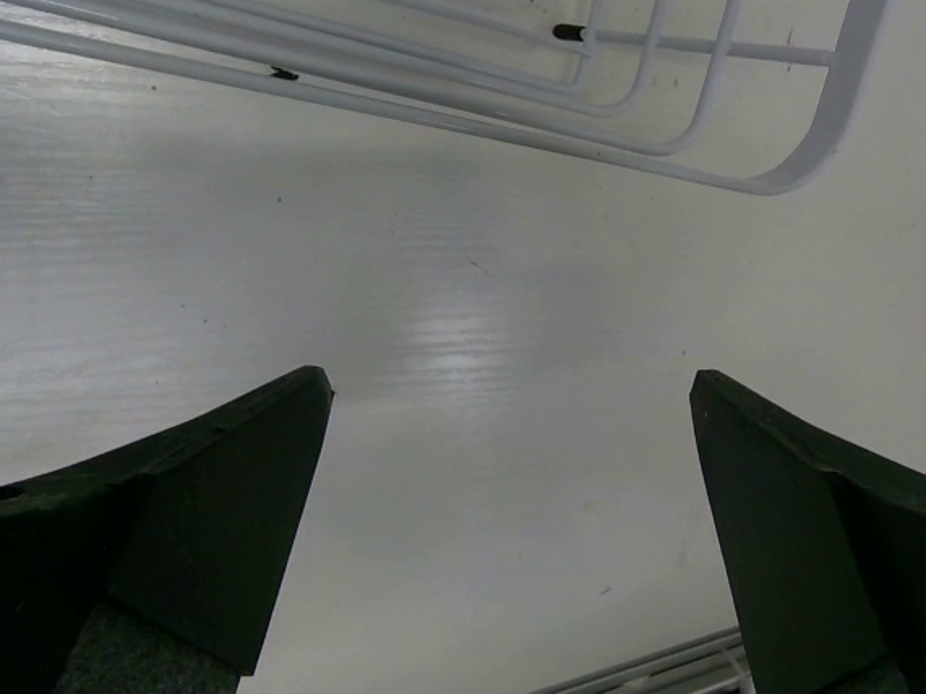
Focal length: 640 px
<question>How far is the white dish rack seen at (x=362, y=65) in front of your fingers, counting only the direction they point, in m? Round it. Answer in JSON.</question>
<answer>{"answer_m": 0.10}</answer>
